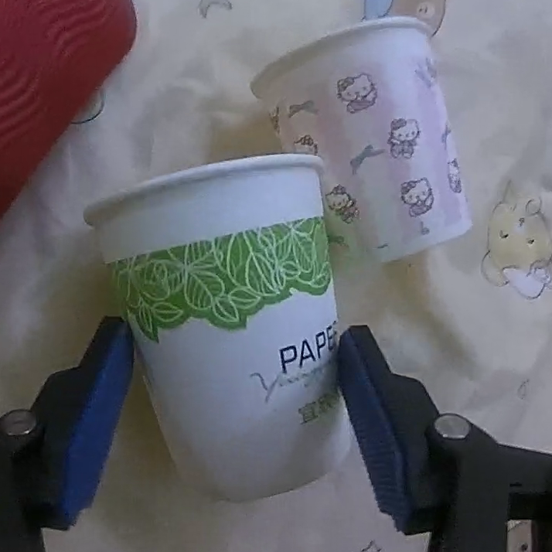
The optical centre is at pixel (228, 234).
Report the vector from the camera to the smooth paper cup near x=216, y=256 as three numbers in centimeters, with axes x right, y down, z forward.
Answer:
(-0.4, 0.9, 10.1)
